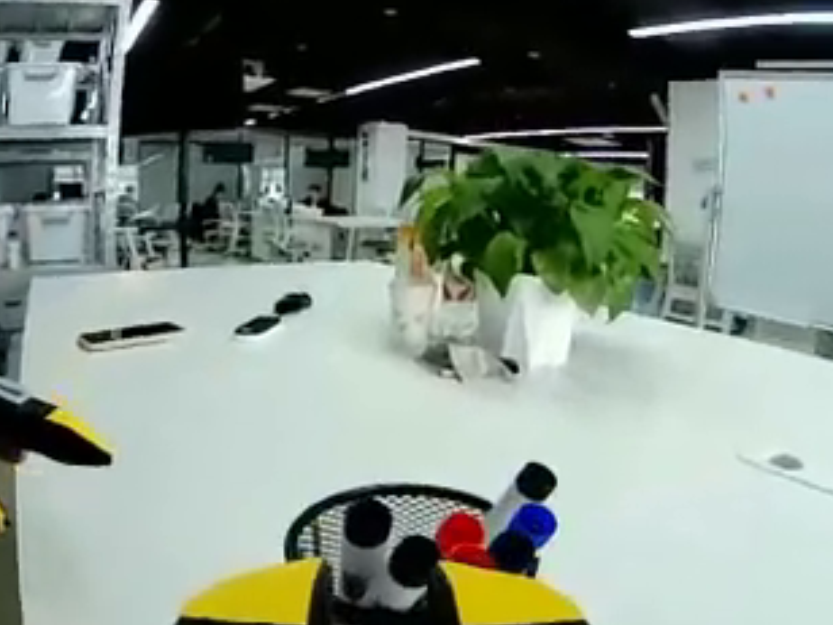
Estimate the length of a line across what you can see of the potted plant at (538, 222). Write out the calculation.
Physical span ~ 25.3 cm
Edge pixels: (489, 153), (600, 310)
Span in the image = sqrt((600 - 489)**2 + (310 - 153)**2) = 192 px
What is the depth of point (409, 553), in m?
0.146
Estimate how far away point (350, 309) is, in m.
1.138
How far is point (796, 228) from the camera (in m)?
1.024
